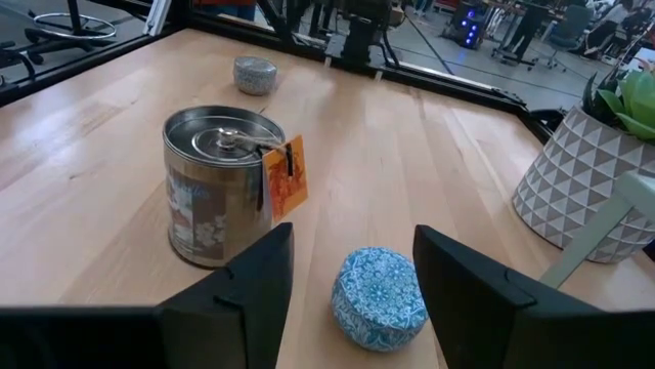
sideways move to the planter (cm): right by 23.8
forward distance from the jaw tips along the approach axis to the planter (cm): 20.5
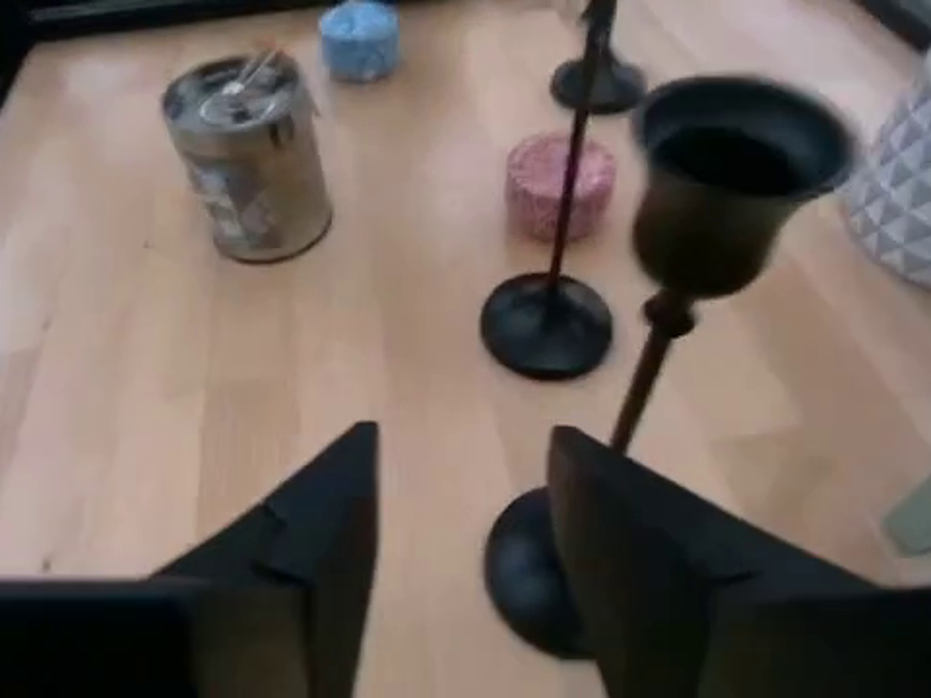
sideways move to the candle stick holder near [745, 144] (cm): right by 4.5
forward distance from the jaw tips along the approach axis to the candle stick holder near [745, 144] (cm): 1.3
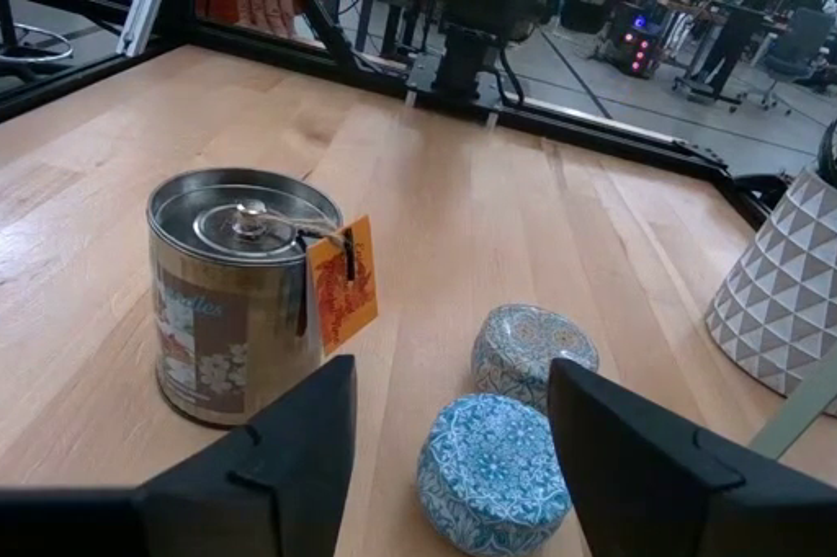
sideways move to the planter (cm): right by 23.8
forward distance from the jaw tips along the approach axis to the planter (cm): 20.5
